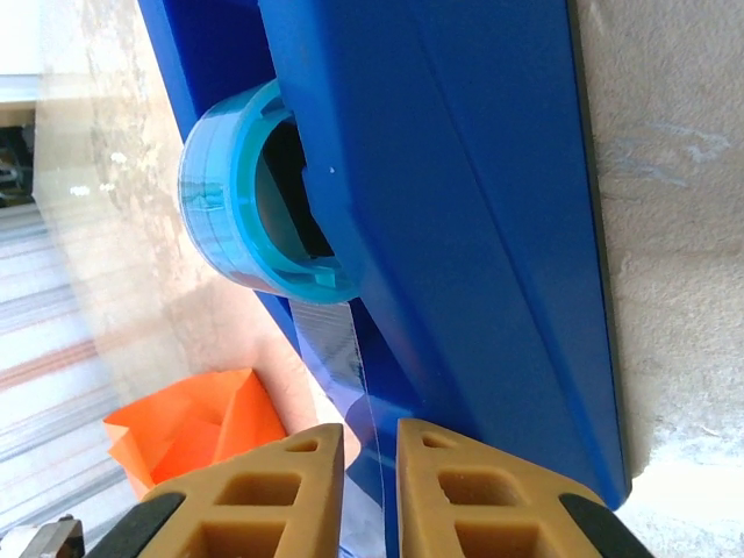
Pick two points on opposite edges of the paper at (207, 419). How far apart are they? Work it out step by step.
Real size: about 9.6 cm
Edges: (114, 458), (268, 394)
Apparent size = sqrt((268 - 114)^2 + (458 - 394)^2) = 167 px
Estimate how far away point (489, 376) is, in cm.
8.1
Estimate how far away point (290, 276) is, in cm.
7.3
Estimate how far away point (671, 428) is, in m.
0.107
